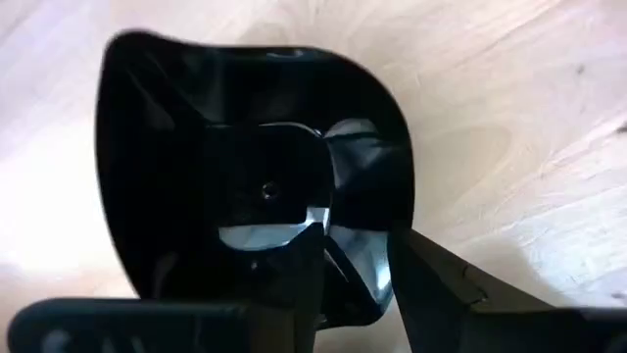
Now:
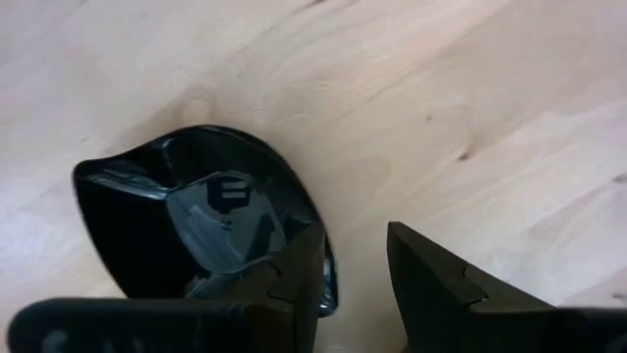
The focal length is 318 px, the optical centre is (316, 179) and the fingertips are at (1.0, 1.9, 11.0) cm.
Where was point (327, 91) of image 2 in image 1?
[436, 31]
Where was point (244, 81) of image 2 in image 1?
[325, 18]
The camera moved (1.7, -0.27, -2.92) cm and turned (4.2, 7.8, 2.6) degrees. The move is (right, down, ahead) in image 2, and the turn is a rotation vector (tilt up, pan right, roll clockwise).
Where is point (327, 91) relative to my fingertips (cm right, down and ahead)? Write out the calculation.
Match in image 1: (436, 31)
Lens distortion: small
With the camera's turn undone = (436, 31) rotated by (-4.2, -7.8, -2.6) degrees = (380, 60)
Disparity in x = 380 − 327 = 53 px
Pixels from centre = 380 − 316 = 64 px
Depth = (focal length × move right − pixels from centre × move ahead) ÷ disparity = (318 × 1.7 − 64 × (-2.92)) ÷ 53 = (540.6 − (-186.88)) ÷ 53 = 727.48 ÷ 53 = 13.7 cm
Right of the camera = (x − centre x) × depth ÷ focal length = (327 − 316) × 13.7 ÷ 318 = 0.5 cm
Down from the camera = (y − centre y) × depth ÷ focal length = (91 − 179) × 13.7 ÷ 318 = -3.8 cm
From the fingertips = (right, down, depth) − fingertips = (0.5, -3.8, 13.7) − (1.0, 1.9, 11.0) = (-0.5, -5.7, 2.7) cm
Would closing now pinch that exact spot? no
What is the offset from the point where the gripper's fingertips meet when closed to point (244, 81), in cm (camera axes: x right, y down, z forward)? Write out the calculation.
Match in image 1: (325, 18)
Lens distortion: small
With the camera's turn undone = (325, 18) rotated by (-4.2, -7.8, -2.6) degrees = (275, 46)
Disparity in y = 46 − 81 = -35 px
Pixels from centre = 46 − 179 = -133 px
Depth = (focal length × move down − pixels from centre × move ahead) ÷ disparity = (318 × (-0.27) − (-133) × (-2.92)) ÷ (-35) = (-85.86 − 388.36) ÷ (-35) = -474.22 ÷ (-35) = 13.5 cm
Right of the camera = (x − centre x) × depth ÷ focal length = (244 − 316) × 13.5 ÷ 318 = -3.1 cm
Down from the camera = (y − centre y) × depth ÷ focal length = (81 − 179) × 13.5 ÷ 318 = -4.2 cm
From the fingertips = (right, down, depth) − fingertips = (-3.1, -4.2, 13.5) − (1.0, 1.9, 11.0) = (-4.1, -6.1, 2.5) cm
Would closing now pinch that exact spot? no
